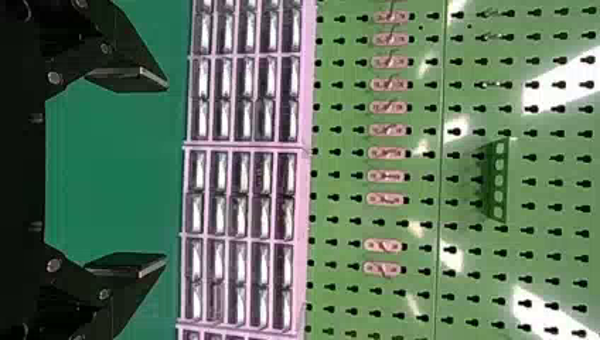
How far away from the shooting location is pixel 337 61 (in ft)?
2.265

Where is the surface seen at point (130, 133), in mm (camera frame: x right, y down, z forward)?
(-248, -57, 441)

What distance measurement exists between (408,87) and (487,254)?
38.8cm

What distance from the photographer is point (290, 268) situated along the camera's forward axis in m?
0.528

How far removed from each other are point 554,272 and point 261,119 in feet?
2.145

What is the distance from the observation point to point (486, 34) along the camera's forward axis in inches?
24.96

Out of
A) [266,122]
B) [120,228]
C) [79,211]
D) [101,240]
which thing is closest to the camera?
[79,211]

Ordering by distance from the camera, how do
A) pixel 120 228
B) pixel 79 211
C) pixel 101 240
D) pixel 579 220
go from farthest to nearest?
pixel 579 220 → pixel 120 228 → pixel 101 240 → pixel 79 211

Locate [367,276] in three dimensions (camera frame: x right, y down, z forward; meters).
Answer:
(0.143, 0.226, 0.662)

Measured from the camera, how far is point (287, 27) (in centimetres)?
54.4

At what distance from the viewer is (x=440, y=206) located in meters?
0.642

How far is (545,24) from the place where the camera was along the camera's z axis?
2.024 ft

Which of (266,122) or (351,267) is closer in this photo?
(266,122)

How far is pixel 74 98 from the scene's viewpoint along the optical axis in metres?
0.354

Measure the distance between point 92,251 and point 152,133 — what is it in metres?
0.193

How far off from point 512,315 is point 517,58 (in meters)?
0.527

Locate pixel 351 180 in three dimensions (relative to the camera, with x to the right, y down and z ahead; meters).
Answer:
(0.110, 0.017, 0.670)

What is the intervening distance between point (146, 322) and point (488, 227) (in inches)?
26.14

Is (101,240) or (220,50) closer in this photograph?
(101,240)

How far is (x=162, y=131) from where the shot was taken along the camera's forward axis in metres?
0.511

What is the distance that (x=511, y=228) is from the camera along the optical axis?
621 millimetres

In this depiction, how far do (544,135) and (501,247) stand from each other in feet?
0.799

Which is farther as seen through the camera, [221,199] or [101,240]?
[221,199]
